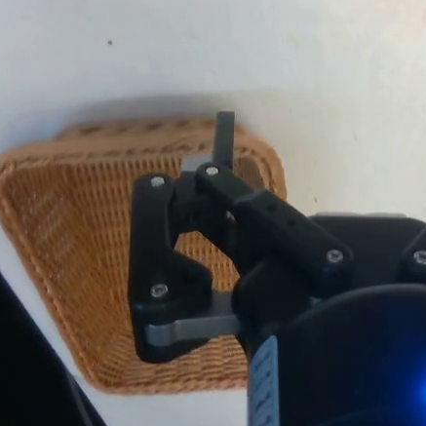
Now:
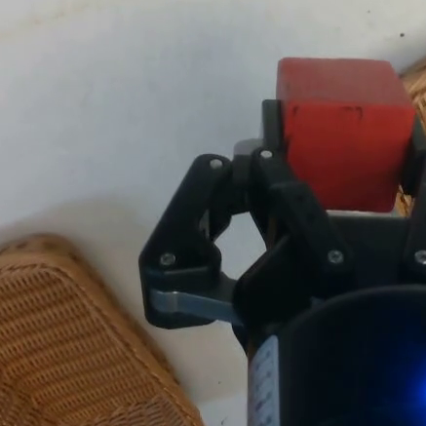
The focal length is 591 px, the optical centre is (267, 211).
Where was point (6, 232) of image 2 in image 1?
[187, 104]
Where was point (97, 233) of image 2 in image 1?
[279, 134]
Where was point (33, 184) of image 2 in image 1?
[247, 59]
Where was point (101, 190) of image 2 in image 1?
[312, 88]
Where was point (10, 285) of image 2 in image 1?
[162, 163]
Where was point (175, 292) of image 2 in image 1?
moved
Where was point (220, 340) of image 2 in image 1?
hidden
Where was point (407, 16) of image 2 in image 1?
out of view
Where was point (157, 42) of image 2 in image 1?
out of view
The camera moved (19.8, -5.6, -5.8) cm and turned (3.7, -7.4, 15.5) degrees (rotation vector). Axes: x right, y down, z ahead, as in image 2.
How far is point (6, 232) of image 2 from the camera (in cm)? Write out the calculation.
Match in image 1: (187, 104)
Lens distortion: small
Without the rotation = (187, 104) rotated by (-3.7, 7.4, -15.5) degrees = (243, 158)
Shift in x = 243 − 6 = 237 px
Pixels from centre = 243 − 267 = -24 px
Depth = (focal length × move right − pixels from centre × move ahead) / shift = (591 × 19.8 − (-24) × (-5.8)) / 237 = (11701.8 − 139.2) / 237 = 11562.6 / 237 = 48.8 cm
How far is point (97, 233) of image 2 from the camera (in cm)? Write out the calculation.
Match in image 1: (279, 134)
Lens distortion: small
Without the rotation = (279, 134) rotated by (-3.7, 7.4, -15.5) degrees = (339, 161)
Shift in x = 339 − 97 = 242 px
Pixels from centre = 339 − 267 = 72 px
Depth = (focal length × move right − pixels from centre × move ahead) / shift = (591 × 19.8 − 72 × (-5.8)) / 242 = (11701.8 − (-417.6)) / 242 = 12119.4 / 242 = 50.1 cm
